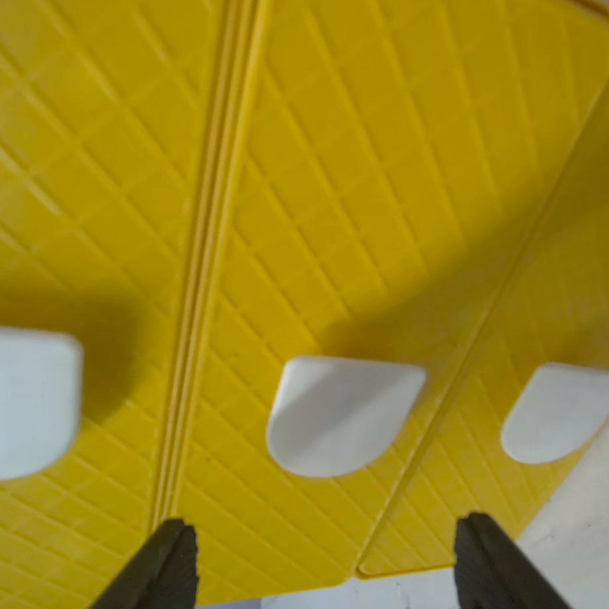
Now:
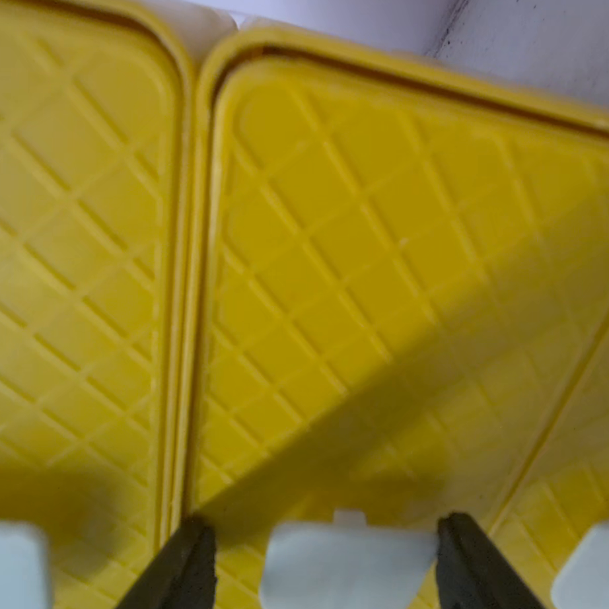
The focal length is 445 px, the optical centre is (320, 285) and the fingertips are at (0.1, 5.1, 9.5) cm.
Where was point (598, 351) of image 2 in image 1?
[550, 200]
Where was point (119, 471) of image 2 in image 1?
[144, 300]
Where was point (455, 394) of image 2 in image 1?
[443, 238]
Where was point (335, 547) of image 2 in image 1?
[340, 379]
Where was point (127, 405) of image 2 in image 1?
[160, 228]
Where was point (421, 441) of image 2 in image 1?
[411, 287]
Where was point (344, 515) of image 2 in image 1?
[346, 354]
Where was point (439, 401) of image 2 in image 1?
[429, 246]
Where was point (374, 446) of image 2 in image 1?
[372, 291]
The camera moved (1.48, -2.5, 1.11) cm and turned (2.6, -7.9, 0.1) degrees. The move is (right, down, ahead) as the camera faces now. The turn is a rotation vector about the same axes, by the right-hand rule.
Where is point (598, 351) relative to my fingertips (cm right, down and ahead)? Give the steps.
In image 1: (550, 200)
Lens distortion: small
Without the rotation = (550, 200) rotated by (-2.6, 7.9, -0.1) degrees = (632, 214)
Parallax in y = 214 - 351 = -137 px
Pixels from centre = 214 - 285 = -71 px
Depth = (focal length · move down - pixels from centre · move ahead) / parallax = (445 · (-2.5) - (-71) · 1.11) / (-137) = (-1112.5 - (-78.81)) / (-137) = -1033.69 / (-137) = 7.5 cm
Right of the camera = (x - centre x) · depth / focal length = (598 - 320) · 7.5 / 445 = 4.7 cm
Down from the camera = (y - centre y) · depth / focal length = (351 - 285) · 7.5 / 445 = 1.1 cm
From the fingertips = (right, down, depth) - fingertips = (4.7, 1.1, 7.5) - (0.1, 5.1, 9.5) = (4.6, -4.0, -2.0) cm
Is that point where the fingertips would close? no
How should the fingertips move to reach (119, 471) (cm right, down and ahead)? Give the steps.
In image 1: (144, 300)
Lens distortion: small
Without the rotation = (144, 300) rotated by (-2.6, 7.9, -0.1) degrees = (211, 319)
Parallax in y = 319 - 471 = -152 px
Pixels from centre = 319 - 285 = 34 px
Depth = (focal length · move down - pixels from centre · move ahead) / parallax = (445 · (-2.5) - 34 · 1.11) / (-152) = (-1112.5 - 37.74) / (-152) = -1150.24 / (-152) = 7.6 cm
Right of the camera ≈ -3.4 cm
Down from the camera ≈ 3.0 cm
From the fingertips = (right, down, depth) - fingertips = (-3.4, 3.0, 7.6) - (0.1, 5.1, 9.5) = (-3.5, -2.1, -1.9) cm
Is that point where the fingertips would close? no
